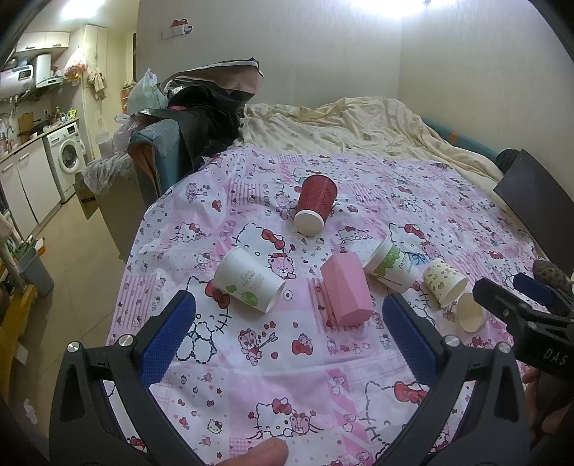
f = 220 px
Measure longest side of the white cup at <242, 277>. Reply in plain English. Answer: 0.088m or so.
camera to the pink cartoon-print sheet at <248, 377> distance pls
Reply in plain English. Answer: That's 0.216m.
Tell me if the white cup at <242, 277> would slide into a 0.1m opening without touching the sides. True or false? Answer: True.
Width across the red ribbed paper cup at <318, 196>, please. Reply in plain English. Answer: I'd put it at 0.070m.
